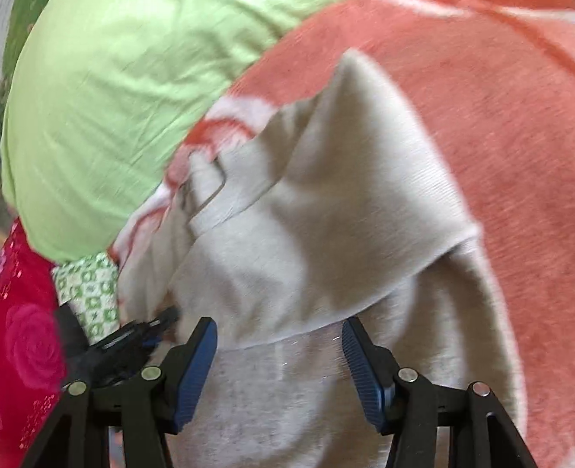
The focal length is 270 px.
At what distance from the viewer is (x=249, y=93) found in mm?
298

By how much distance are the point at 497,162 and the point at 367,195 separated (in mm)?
86

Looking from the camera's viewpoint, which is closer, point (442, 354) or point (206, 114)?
point (442, 354)

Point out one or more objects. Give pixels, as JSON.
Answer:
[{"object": "folded sleeve", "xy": [324, 237]}]

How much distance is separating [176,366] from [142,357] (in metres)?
0.239

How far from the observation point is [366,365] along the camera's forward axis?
78 mm

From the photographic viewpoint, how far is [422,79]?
0.158 m

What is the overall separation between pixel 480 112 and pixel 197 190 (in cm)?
33.7

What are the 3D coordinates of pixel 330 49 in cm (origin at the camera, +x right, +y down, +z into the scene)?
(4.8, -20.0, 23.5)

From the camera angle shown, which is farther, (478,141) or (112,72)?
(112,72)

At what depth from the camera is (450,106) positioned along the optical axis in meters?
0.139

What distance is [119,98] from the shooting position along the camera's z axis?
27.5 cm

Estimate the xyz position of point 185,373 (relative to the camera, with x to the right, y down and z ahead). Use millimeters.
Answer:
(-33, 45, 73)

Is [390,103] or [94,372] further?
[94,372]

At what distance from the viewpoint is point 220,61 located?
265mm

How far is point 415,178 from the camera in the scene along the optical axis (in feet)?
0.454

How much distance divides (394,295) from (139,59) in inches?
14.28

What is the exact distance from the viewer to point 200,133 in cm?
35.0
